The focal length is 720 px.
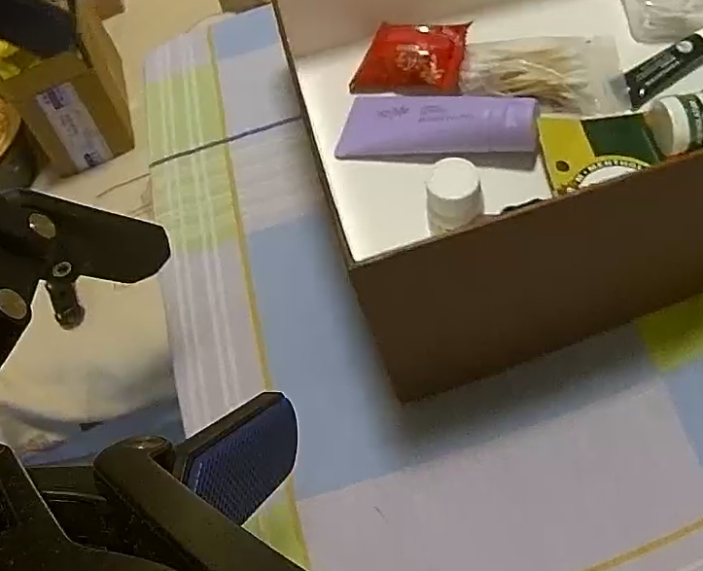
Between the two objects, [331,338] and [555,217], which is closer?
[555,217]

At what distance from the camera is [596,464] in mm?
288

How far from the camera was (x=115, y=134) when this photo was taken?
0.81m

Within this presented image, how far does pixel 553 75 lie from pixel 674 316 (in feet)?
0.50

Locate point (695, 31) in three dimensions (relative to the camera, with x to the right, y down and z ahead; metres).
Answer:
(0.206, -0.155, 0.385)

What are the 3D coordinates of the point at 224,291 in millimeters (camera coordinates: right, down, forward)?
(-66, 4, 369)

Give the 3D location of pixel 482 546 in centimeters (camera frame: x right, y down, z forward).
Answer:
(5.0, 10.8, 28.2)

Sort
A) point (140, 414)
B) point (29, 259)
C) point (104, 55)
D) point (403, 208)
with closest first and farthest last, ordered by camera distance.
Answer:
point (29, 259)
point (403, 208)
point (140, 414)
point (104, 55)

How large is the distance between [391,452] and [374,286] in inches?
4.19

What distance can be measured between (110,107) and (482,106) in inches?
21.73

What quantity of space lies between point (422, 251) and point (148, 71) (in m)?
0.32

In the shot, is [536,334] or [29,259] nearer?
[29,259]

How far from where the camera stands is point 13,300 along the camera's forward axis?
5.12 inches

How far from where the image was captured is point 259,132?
41.9cm

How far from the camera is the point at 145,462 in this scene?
0.09m

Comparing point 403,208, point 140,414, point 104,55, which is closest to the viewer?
point 403,208

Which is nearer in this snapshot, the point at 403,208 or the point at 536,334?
the point at 536,334

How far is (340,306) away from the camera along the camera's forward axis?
35.0 cm

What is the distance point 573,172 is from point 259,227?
0.548ft

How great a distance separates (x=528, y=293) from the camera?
262 millimetres

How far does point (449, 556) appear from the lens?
0.28 meters

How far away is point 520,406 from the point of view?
1.012ft

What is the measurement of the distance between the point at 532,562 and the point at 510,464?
0.144 ft
